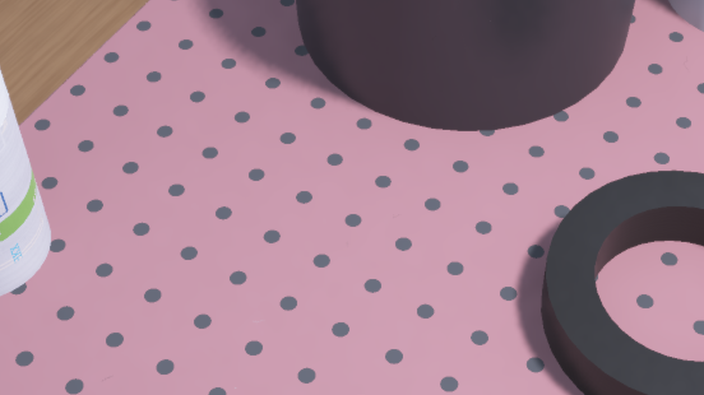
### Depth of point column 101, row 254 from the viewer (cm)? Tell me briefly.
About 58.4cm from the camera.

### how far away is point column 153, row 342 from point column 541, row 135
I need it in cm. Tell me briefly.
Somewhere around 19.9cm.

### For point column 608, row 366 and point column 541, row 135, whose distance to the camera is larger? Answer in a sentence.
It would be point column 541, row 135.

